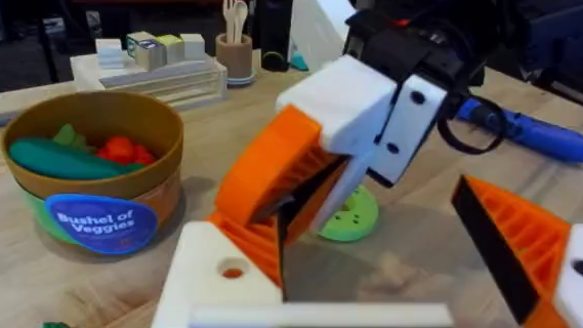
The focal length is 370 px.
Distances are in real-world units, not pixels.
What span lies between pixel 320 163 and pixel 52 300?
250 mm

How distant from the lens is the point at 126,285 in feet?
0.994

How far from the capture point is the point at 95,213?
274 mm

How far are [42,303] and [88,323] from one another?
4.1 cm

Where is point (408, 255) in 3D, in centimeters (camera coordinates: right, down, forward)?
(11.9, 9.3, 38.1)

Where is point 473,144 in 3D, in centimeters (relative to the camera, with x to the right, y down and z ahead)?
(28.5, -3.1, 59.5)

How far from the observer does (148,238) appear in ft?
1.059

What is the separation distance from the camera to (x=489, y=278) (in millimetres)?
375

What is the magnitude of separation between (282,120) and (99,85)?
1.271 feet

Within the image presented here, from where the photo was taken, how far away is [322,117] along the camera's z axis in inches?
6.23

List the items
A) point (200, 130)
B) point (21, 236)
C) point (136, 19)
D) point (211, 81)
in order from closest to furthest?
1. point (21, 236)
2. point (200, 130)
3. point (211, 81)
4. point (136, 19)

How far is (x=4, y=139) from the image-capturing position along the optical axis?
10.78 inches

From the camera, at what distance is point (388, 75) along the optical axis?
0.182 m

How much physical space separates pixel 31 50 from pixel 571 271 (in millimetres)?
3188

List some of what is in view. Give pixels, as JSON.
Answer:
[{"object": "white holder", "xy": [223, 283]}]

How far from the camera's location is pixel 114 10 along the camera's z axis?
4.422ft

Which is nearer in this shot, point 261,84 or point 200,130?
point 200,130

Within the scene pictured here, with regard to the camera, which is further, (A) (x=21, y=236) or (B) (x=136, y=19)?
(B) (x=136, y=19)
